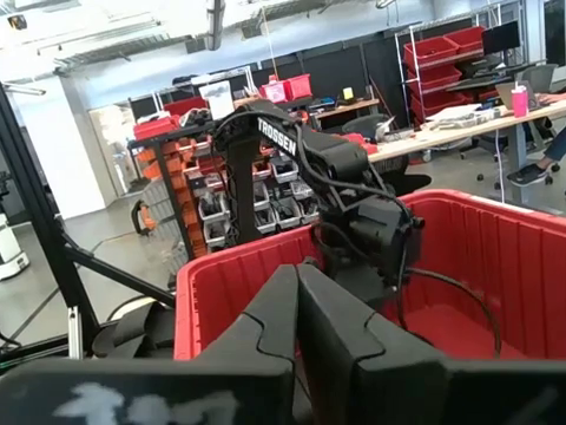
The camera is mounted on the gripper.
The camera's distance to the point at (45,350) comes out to 30.9 inches.
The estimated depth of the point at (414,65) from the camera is 180.5 inches.
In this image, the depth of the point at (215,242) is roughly 93.4 inches.
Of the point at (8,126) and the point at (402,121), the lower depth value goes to the point at (8,126).
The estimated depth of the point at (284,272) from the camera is 3.8 inches.
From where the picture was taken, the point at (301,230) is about 22.4 inches away.
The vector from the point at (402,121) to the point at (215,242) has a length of 135.2 inches.
